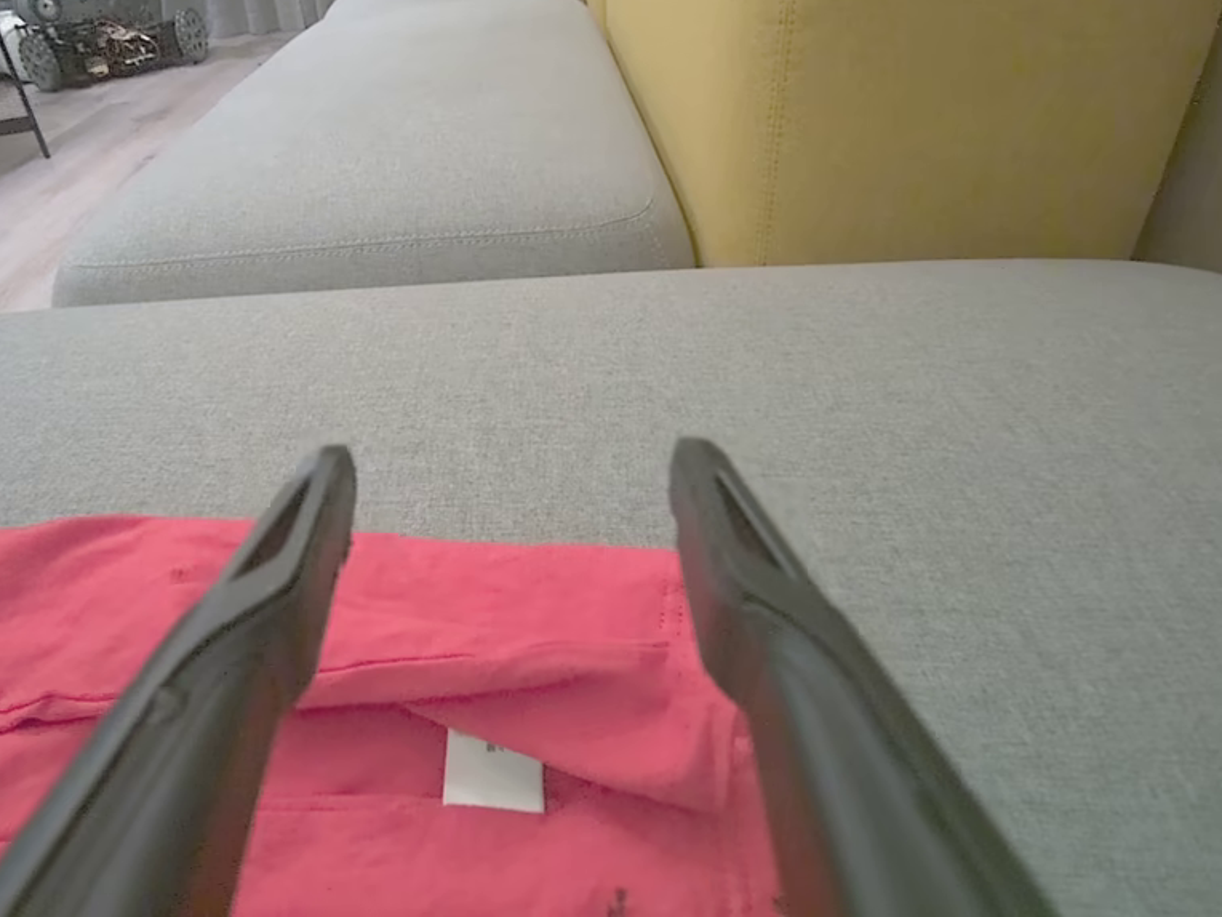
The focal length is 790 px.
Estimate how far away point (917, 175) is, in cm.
54.0
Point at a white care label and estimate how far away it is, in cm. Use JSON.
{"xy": [490, 775], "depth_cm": 20.5}
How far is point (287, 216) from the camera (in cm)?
66.7
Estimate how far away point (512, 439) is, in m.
0.325
